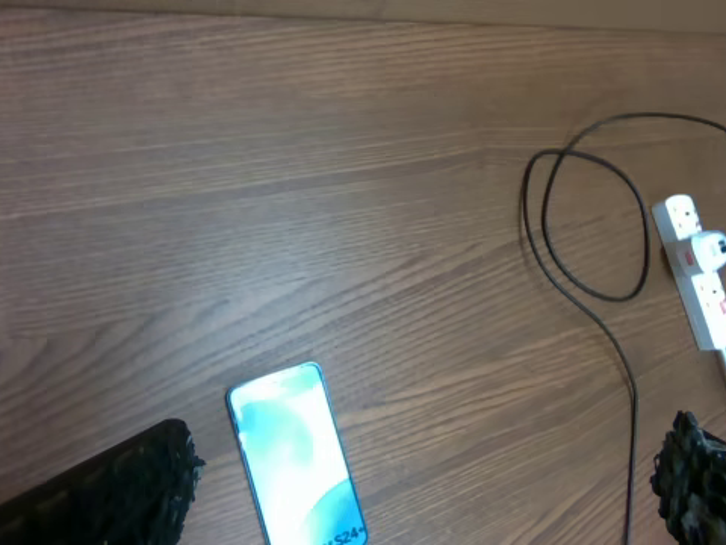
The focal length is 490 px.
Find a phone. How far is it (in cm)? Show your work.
Pixel: (298, 471)
Edge pixels: (249, 478), (342, 451)
Size in the image = sqrt((342 - 249)^2 + (478 - 451)^2) = 97 px
True size: about 7.4 cm
Depth = focal length * true size / size in the image = 490 * 7.4 / 97 = 37.4 cm
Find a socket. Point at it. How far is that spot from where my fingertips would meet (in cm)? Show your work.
Where the fingertips would meet: pixel (430, 447), depth: about 9.5 cm
Socket: pixel (673, 212), depth: about 64.2 cm
Forward = object depth - fingertip depth = 64.2 - 9.5 = 54.7 cm
Right of the fingertips: about 31.3 cm
Down from the fingertips: about -11.4 cm
Distance = sqrt(forward^2 + right^2 + down^2) = sqrt(54.7^2 + 31.3^2 + (-11.4)^2) = 64.0 cm
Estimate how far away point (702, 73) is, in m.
0.790
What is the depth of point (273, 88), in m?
0.455
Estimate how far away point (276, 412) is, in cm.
39.4
